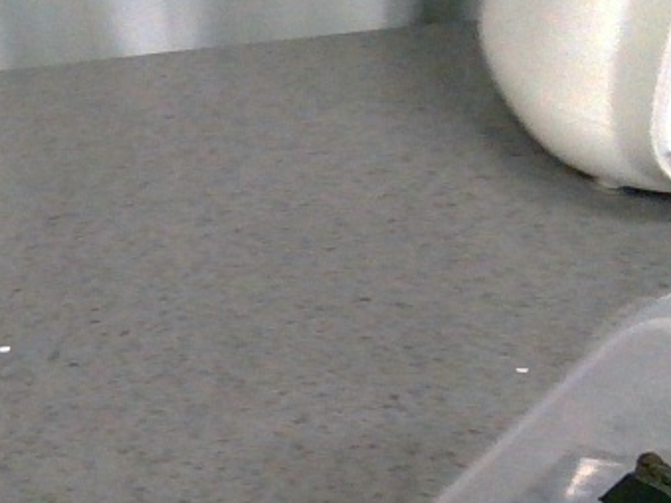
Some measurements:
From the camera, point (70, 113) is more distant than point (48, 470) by 231 mm.
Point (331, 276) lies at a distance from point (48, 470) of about 147 mm.
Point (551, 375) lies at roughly 301 mm from the camera.
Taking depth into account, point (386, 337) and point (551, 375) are 62 mm apart.
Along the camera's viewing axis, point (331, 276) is 348 mm out.
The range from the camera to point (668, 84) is 331 mm.
